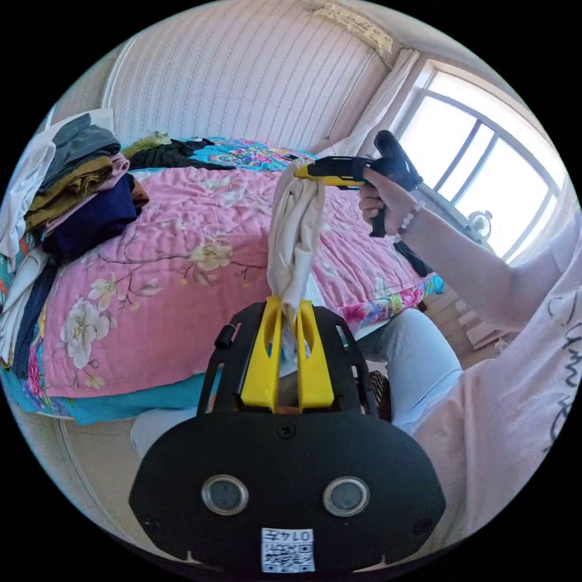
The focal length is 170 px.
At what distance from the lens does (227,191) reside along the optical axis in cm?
57.7

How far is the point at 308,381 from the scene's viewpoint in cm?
6.7

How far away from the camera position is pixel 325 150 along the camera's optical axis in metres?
1.763

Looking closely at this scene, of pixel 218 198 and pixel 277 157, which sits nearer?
pixel 218 198

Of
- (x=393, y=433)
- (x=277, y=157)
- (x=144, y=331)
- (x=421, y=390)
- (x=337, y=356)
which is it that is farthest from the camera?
(x=277, y=157)

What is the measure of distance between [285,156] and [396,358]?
1.786m

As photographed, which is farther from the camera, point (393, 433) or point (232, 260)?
point (232, 260)

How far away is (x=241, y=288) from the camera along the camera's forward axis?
36.3 centimetres

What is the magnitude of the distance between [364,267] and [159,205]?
0.745 m

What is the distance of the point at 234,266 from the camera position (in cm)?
38.9

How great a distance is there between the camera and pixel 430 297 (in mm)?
1695

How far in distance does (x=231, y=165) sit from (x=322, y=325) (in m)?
1.140

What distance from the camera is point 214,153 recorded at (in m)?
0.887

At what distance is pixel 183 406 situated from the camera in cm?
23.2

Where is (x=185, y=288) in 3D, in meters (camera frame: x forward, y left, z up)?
(0.313, 0.229, 0.017)

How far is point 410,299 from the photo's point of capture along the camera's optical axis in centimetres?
63.5

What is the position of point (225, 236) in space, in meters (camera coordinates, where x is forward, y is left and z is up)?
(0.437, 0.195, 0.170)

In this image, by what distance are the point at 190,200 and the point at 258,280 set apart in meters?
0.415

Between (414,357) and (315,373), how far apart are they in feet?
1.611

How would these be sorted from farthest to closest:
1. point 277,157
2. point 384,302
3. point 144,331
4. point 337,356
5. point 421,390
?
point 277,157 > point 384,302 > point 421,390 > point 144,331 > point 337,356

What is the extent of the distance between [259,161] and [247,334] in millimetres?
1360

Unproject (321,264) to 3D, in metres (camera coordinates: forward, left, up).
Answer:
(0.506, -0.082, 0.099)
